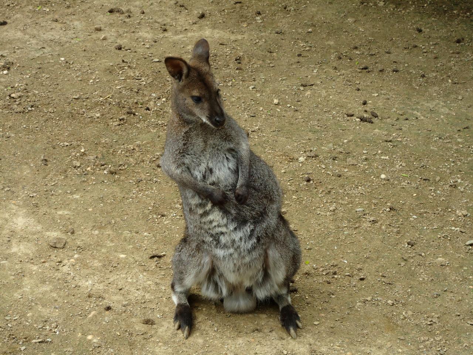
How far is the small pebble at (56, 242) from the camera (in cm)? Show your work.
Opposite edges: (49, 241), (66, 243)
Actual size ≈ 17.2 cm
Apparent size = √((66 − 49)² + (243 − 241)²) = 17 px
Focal length ≈ 550 px
Distance = focal length × actual size ÷ apparent size = 550 × 17.2 ÷ 17 = 556.5 cm
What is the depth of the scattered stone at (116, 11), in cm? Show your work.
Opposite edges: (107, 10), (124, 11)
Actual size ≈ 28.8 cm
Apparent size = √((124 − 107)² + (11 − 10)²) = 17 px
Distance = focal length × actual size ÷ apparent size = 550 × 28.8 ÷ 17 = 931.8 cm
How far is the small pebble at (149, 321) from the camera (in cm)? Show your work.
Opposite edges: (141, 321), (155, 322)
Actual size ≈ 11.4 cm
Apparent size = √((155 − 141)² + (322 − 321)²) = 14 px
Distance = focal length × actual size ÷ apparent size = 550 × 11.4 ÷ 14 = 447.9 cm
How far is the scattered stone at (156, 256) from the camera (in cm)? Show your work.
Opposite edges: (149, 257), (165, 255)
Actual size ≈ 17.5 cm
Apparent size = √((165 − 149)² + (257 − 255)²) = 16 px
Distance = focal length × actual size ÷ apparent size = 550 × 17.5 ÷ 16 = 601.6 cm
